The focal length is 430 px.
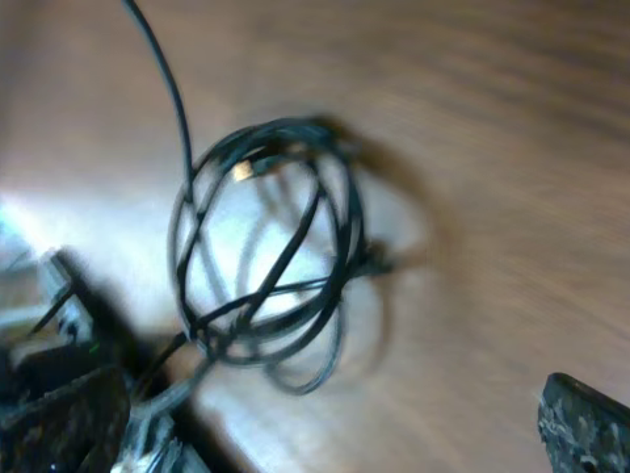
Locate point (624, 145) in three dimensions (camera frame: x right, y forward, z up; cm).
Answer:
(12.0, 15.8, 3.5)

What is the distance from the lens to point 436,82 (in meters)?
0.208

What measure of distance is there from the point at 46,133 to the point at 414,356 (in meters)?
0.575

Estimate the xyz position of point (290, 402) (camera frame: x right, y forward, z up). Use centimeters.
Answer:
(-1.6, 29.5, -11.5)

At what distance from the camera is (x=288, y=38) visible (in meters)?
0.274

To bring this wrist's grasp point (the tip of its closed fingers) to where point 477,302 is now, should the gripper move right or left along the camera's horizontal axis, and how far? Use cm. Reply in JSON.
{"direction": "right", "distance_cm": 7.4}

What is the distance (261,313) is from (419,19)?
212 millimetres

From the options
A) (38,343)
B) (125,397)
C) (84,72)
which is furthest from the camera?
(84,72)

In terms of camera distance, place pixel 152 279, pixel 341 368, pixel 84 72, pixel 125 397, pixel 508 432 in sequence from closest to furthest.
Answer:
1. pixel 125 397
2. pixel 508 432
3. pixel 341 368
4. pixel 152 279
5. pixel 84 72

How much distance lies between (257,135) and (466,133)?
14.1cm

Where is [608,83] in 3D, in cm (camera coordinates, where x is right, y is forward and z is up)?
(11.5, 16.0, 6.0)

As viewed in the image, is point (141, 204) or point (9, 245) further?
point (9, 245)

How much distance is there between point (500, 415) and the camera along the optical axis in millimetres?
198

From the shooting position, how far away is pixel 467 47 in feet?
0.643

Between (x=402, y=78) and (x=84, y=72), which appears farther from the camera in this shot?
(x=84, y=72)

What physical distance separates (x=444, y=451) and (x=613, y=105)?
18.1 cm

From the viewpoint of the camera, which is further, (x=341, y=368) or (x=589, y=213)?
(x=341, y=368)

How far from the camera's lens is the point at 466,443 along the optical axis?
0.210m

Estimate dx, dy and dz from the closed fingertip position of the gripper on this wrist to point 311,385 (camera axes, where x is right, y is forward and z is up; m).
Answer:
(-0.007, 0.186, -0.063)

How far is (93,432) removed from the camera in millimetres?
84

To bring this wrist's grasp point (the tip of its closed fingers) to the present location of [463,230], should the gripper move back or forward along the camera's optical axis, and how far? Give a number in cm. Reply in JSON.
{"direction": "forward", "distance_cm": 10.9}

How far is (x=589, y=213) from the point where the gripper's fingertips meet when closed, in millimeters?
137

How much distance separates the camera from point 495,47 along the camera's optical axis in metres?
0.188

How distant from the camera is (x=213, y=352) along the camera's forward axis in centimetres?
35.0

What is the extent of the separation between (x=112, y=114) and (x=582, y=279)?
0.445 metres

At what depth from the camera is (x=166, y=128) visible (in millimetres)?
379

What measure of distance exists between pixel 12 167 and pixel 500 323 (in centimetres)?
76.6
